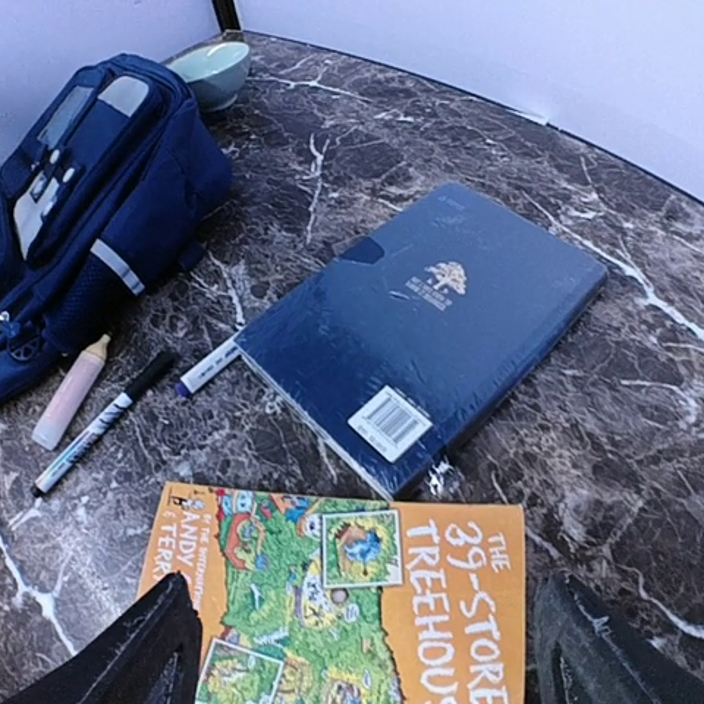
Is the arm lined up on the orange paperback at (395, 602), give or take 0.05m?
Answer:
no
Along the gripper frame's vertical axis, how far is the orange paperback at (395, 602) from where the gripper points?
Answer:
down 113mm
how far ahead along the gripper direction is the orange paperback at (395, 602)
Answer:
84mm
